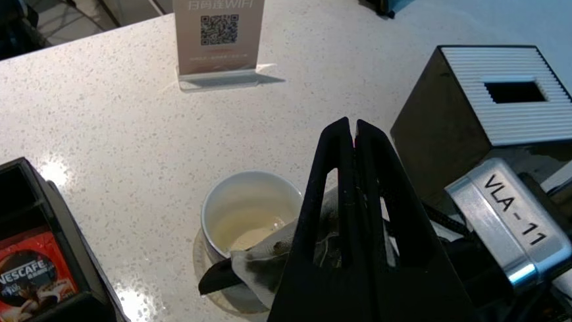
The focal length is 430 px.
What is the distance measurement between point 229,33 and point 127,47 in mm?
147

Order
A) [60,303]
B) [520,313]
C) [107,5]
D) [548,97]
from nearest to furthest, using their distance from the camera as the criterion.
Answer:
1. [520,313]
2. [60,303]
3. [548,97]
4. [107,5]

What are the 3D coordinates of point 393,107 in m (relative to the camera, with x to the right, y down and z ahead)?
(0.152, -0.075, 0.592)

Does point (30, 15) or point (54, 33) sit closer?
point (30, 15)

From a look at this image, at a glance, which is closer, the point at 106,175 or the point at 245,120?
the point at 106,175

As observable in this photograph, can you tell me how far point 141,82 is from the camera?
54.0 centimetres

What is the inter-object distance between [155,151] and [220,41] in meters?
0.151

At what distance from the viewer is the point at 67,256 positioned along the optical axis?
13.19 inches

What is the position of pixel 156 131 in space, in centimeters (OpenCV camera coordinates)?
(-14.9, -3.4, 50.6)

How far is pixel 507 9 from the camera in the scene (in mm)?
788

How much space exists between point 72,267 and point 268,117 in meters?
0.286

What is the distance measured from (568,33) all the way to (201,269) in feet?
2.630

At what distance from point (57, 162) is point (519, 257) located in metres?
0.442

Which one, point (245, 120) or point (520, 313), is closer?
point (520, 313)

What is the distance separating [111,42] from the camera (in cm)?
56.6

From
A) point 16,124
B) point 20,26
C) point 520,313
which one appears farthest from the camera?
point 20,26

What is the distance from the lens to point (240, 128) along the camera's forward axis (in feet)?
1.734

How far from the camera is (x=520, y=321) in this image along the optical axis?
8.42 inches

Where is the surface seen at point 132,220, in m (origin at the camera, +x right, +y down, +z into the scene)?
(-0.154, 0.061, 0.444)

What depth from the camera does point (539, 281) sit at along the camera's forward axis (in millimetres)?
196

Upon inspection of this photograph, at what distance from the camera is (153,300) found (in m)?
0.407

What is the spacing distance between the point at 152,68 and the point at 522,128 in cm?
43.7

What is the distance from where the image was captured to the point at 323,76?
0.600 metres
